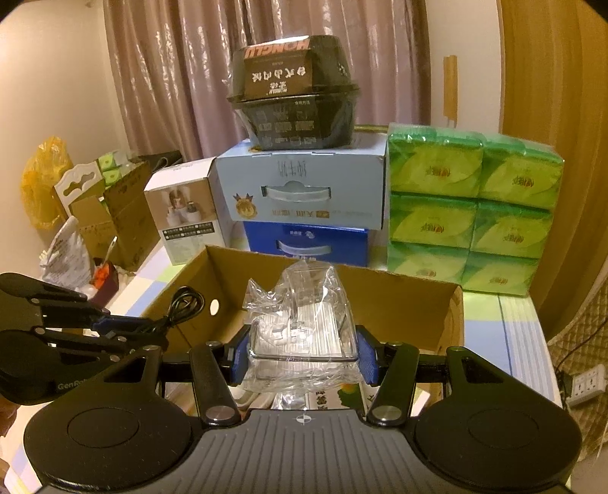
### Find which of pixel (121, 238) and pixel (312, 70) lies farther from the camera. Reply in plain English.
Pixel (121, 238), by depth.

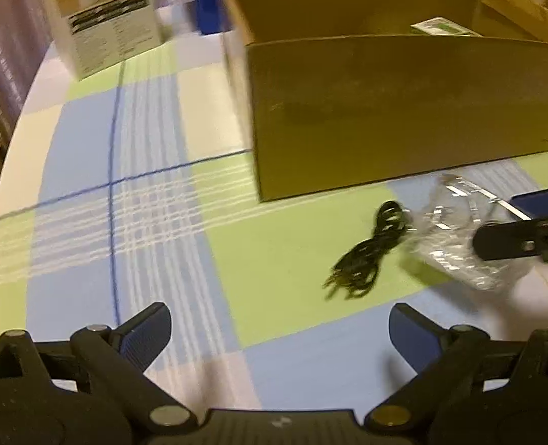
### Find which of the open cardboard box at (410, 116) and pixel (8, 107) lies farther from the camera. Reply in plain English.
Pixel (8, 107), by depth.

